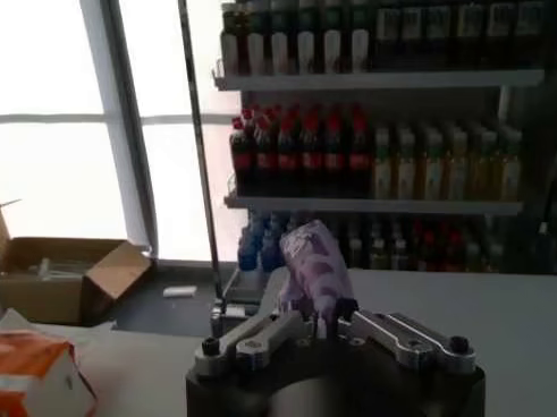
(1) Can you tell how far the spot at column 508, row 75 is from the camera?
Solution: about 93.6 centimeters
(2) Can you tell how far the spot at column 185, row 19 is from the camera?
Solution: about 96.5 centimeters
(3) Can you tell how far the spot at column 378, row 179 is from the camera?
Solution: about 109.9 centimeters
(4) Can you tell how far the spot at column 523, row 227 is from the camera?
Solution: about 105.5 centimeters
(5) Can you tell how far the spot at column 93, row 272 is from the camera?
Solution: about 180.4 centimeters
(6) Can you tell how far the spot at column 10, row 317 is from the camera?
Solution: about 53.9 centimeters
